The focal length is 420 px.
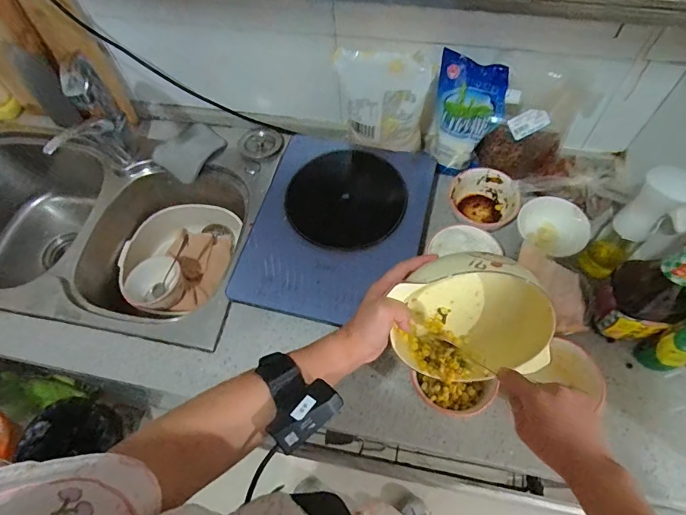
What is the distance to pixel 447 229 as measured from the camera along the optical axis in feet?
2.263

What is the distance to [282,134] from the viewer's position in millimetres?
851

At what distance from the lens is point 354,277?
0.667 m

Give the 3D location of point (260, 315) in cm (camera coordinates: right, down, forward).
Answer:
(-13.5, 9.4, 68.9)

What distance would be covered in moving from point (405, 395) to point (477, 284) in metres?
0.209

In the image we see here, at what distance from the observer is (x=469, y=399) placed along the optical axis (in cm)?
57.6

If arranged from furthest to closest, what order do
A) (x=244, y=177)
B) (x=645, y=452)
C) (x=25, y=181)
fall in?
(x=25, y=181) > (x=244, y=177) > (x=645, y=452)

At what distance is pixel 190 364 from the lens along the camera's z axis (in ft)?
2.179

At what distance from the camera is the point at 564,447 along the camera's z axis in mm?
394

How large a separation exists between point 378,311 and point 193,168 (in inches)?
22.24

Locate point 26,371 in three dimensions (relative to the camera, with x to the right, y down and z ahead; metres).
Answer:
(-0.984, 0.353, 1.318)

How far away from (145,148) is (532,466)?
883 mm

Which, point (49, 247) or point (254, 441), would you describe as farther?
point (49, 247)

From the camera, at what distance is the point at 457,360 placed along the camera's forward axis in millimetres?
546

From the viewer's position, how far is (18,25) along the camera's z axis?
72.1 cm

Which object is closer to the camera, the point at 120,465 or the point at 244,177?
the point at 120,465

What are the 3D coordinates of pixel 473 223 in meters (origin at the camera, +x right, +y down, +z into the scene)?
(0.224, -0.058, 0.727)

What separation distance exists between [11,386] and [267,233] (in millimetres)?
1174

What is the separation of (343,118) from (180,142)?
1.108 ft

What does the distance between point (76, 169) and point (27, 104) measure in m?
0.173

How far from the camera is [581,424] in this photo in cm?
39.6

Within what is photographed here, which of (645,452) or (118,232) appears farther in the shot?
(118,232)

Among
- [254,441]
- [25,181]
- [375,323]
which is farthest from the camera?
[25,181]
